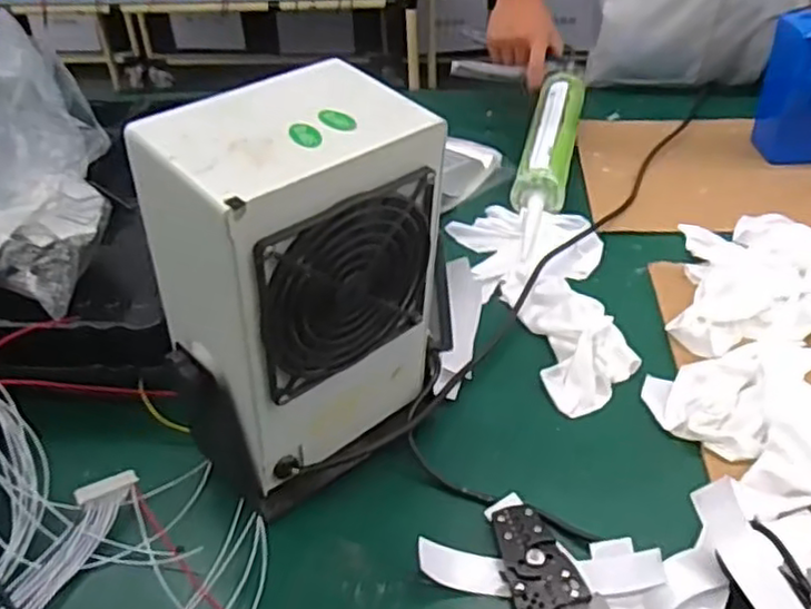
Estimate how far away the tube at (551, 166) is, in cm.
82.6
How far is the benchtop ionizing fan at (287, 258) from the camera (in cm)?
46.5
